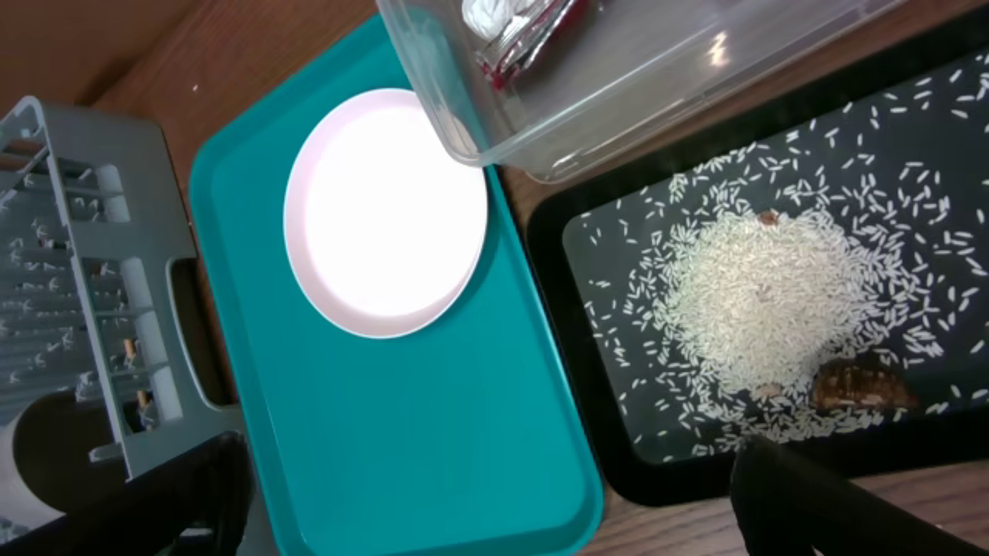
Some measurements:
The photo places the white plate at a depth of 39.3 cm.
The physical width of the brown food scrap at <856, 385> comes out to 2.3 cm.
Of the two, the brown food scrap at <856, 385> and the teal tray, the one nearest the camera is the brown food scrap.
